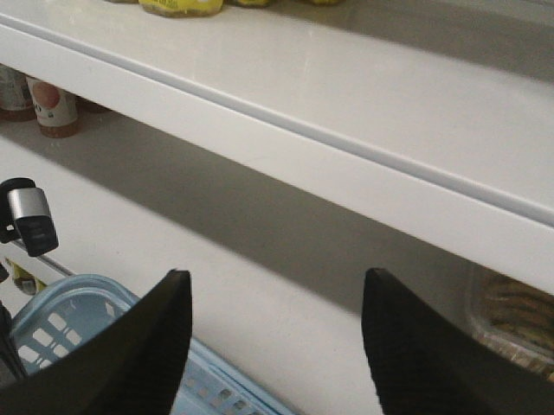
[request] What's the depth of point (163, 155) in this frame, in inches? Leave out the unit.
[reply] 29.0
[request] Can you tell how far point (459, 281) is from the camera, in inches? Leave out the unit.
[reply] 22.1
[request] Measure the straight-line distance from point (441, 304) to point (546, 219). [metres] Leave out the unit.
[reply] 0.369
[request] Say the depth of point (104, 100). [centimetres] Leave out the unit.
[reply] 29.0
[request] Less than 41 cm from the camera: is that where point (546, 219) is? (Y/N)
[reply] Y
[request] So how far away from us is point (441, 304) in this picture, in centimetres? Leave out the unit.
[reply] 52.9
